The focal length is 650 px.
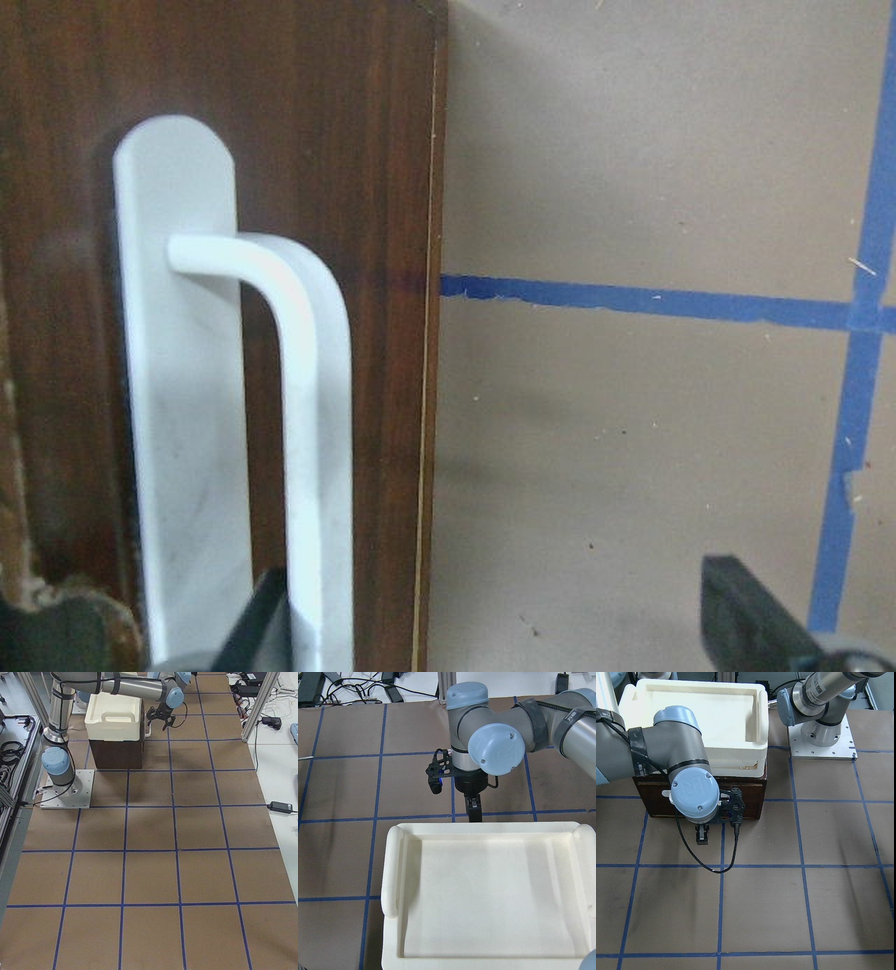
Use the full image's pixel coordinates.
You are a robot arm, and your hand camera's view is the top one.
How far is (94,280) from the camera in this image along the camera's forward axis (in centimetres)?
11.7

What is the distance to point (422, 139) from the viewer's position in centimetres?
24.5

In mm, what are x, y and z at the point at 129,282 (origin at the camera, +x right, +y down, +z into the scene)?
(-61, -9, 122)

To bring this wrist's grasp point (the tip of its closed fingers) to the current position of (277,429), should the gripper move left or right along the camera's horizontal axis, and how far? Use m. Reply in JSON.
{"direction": "left", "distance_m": 0.057}

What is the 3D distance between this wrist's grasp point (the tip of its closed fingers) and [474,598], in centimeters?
14.8

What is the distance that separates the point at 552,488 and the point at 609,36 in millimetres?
179

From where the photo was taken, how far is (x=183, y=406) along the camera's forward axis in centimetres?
13.3

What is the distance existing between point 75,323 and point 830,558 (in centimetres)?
25.1

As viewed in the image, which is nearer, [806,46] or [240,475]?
[240,475]

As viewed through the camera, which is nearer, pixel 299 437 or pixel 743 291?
pixel 299 437

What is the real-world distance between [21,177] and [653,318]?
20.4cm

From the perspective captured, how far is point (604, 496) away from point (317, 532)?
16.8 centimetres

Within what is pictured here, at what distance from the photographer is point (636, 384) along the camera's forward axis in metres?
0.252

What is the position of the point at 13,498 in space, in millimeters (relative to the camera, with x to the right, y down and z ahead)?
(-73, 28, 106)

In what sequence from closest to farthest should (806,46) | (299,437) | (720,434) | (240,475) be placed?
(299,437)
(240,475)
(806,46)
(720,434)

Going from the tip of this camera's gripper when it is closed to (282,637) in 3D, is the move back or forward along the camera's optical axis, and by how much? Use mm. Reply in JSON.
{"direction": "back", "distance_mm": 35}

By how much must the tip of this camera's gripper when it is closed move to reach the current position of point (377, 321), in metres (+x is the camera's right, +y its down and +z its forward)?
(-0.039, -0.064, 0.068)

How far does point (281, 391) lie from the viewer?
167 mm

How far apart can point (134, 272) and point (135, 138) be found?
25 mm

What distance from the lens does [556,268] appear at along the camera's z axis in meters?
0.257

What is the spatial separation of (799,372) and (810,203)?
0.192 ft

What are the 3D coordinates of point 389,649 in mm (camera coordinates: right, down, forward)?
(-28, 131, 267)

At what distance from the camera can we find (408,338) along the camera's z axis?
253 millimetres

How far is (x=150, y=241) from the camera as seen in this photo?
0.406 feet

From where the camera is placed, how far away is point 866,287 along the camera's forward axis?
0.217 metres

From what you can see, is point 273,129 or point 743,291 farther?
point 743,291

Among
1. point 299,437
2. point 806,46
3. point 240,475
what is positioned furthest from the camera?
point 806,46
